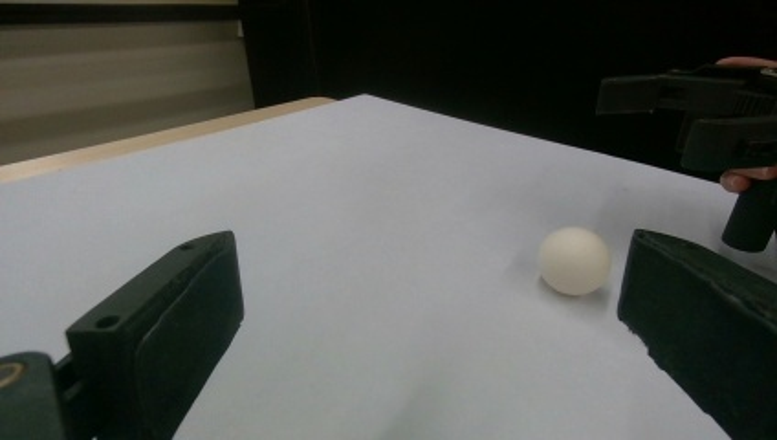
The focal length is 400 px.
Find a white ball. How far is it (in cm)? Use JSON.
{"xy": [572, 250], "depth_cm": 22.2}
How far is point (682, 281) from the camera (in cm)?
6.8
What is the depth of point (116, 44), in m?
1.26
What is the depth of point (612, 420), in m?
0.17
